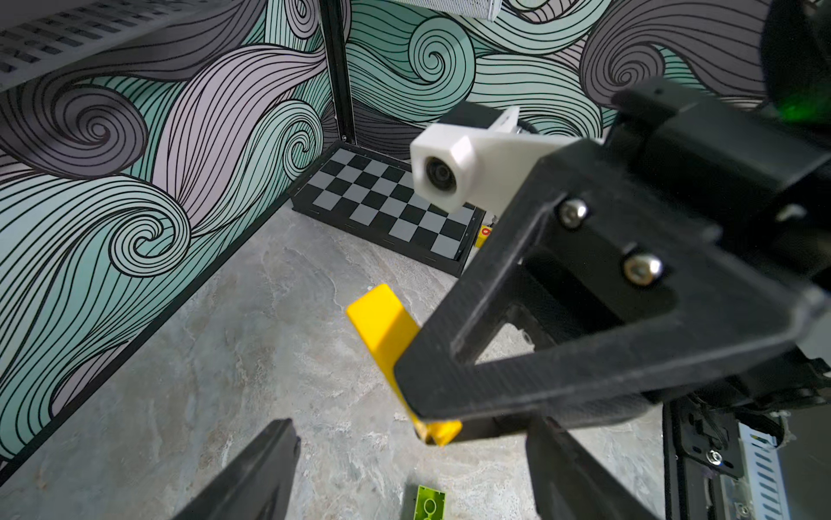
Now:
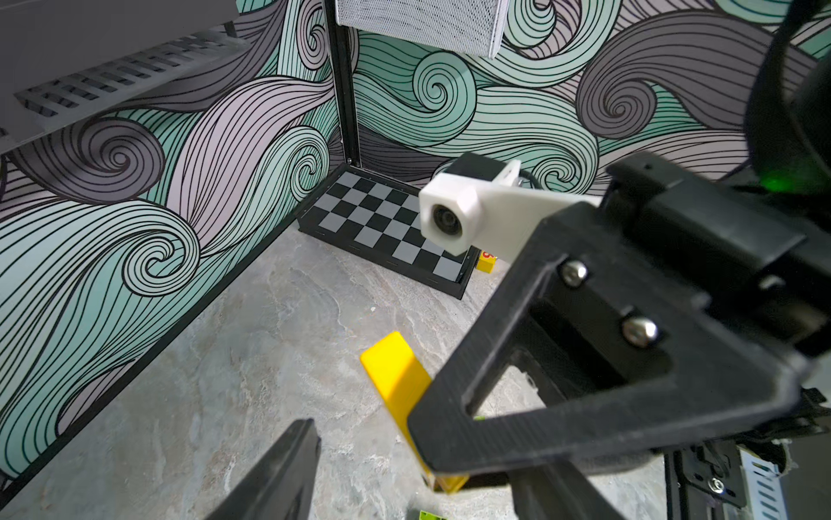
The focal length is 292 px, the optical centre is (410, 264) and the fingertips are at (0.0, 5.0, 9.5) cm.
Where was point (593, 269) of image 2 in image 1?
[594, 207]
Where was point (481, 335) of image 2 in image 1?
[471, 281]
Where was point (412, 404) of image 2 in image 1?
[399, 353]
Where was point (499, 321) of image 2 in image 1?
[491, 266]
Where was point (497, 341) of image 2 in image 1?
[489, 287]
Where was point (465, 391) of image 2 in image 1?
[454, 337]
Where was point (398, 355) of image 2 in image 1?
[386, 308]
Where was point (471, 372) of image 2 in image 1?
[461, 318]
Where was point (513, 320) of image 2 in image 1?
[507, 264]
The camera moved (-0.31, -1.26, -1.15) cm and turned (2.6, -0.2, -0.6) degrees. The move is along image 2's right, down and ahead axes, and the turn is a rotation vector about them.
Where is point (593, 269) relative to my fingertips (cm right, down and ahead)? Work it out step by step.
In image 1: (594, 207)
Lens distortion: small
With the camera's turn undone = (594, 207) rotated by (-2.6, 0.2, 0.6) degrees = (595, 222)
Parallax in y = 222 - 269 = -47 px
Pixels from centre = 222 - 264 = -42 px
Depth = (focal length × move down - pixels from centre × move ahead) / parallax = (292 × (-1.26) - (-42) × (-1.15)) / (-47) = (-367.92 - 48.3) / (-47) = -416.22 / (-47) = 8.9 cm
Right of the camera = (x - centre x) × depth / focal length = (593 - 410) × 8.9 / 292 = 5.6 cm
Down from the camera = (y - centre y) × depth / focal length = (269 - 264) × 8.9 / 292 = 0.2 cm
From the fingertips = (right, down, depth) - fingertips = (5.6, 0.2, 8.9) - (0.0, 5.0, 9.5) = (5.6, -4.8, -0.6) cm
Would the fingertips close on that exact spot? no
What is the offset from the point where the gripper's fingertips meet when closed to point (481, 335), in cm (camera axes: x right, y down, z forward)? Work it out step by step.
In image 1: (471, 281)
Lens distortion: small, but non-square pixels can throw off triangulation
Estimated depth ≈ 8.8 cm
Right of the camera = (x - centre x) × depth / focal length = (481 - 410) × 8.8 / 292 = 2.1 cm
Down from the camera = (y - centre y) × depth / focal length = (335 - 264) × 8.8 / 292 = 2.1 cm
From the fingertips = (right, down, depth) - fingertips = (2.1, 2.1, 8.8) - (0.0, 5.0, 9.5) = (2.1, -2.9, -0.7) cm
Would the fingertips close on that exact spot? no
